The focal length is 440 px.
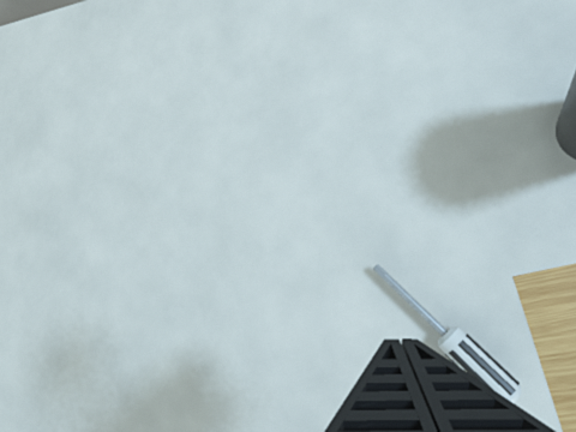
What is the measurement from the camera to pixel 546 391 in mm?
302

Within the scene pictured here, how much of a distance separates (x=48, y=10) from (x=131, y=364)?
1.892 feet

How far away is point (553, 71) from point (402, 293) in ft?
0.652

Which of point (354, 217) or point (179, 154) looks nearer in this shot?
point (354, 217)

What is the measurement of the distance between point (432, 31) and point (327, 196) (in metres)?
0.160

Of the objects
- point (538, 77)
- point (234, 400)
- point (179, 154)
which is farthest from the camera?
point (179, 154)

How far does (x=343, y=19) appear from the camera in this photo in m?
0.391

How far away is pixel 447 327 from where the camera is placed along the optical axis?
0.328 m

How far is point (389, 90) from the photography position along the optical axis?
368 millimetres

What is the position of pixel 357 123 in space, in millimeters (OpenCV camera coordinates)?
(59, -79, 373)

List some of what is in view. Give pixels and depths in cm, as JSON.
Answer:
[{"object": "screwdriver", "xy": [462, 348], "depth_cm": 30.4}]

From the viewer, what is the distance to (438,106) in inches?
13.88

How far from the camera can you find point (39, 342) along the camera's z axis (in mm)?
458

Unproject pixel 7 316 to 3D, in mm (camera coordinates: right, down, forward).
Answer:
(-307, 110, 478)

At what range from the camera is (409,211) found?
0.349 m

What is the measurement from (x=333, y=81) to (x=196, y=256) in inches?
7.92

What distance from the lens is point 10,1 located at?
657 mm

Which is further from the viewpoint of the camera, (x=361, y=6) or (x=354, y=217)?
(x=361, y=6)
